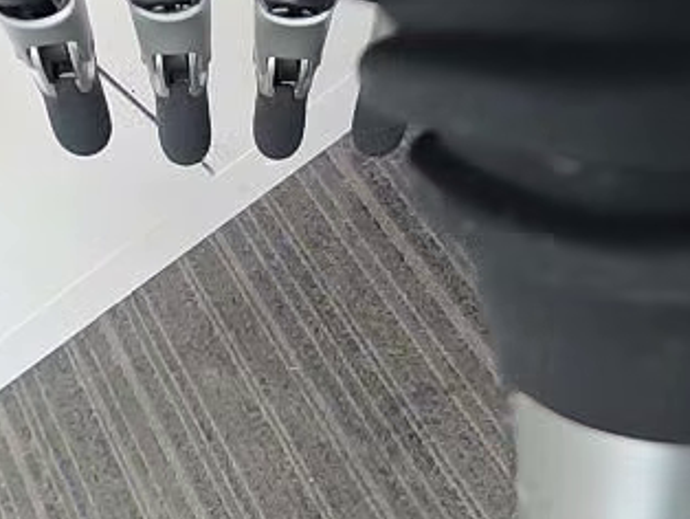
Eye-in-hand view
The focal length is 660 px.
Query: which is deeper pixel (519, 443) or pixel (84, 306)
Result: pixel (84, 306)
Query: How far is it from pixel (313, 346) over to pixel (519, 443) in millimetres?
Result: approximately 558 mm
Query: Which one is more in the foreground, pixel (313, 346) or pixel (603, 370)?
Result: pixel (603, 370)
